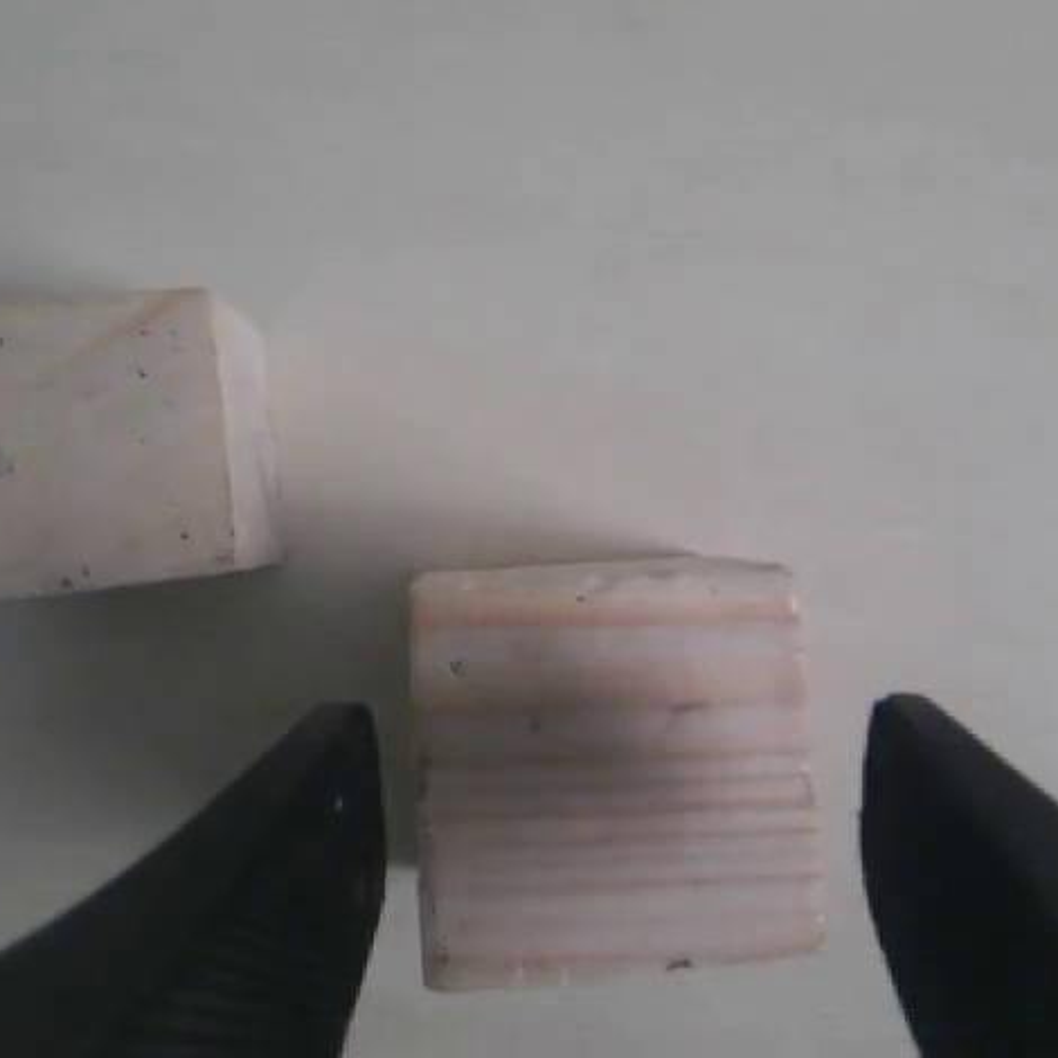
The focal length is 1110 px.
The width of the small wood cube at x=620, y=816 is 4.8 cm.
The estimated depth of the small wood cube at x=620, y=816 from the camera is 13.7 cm.
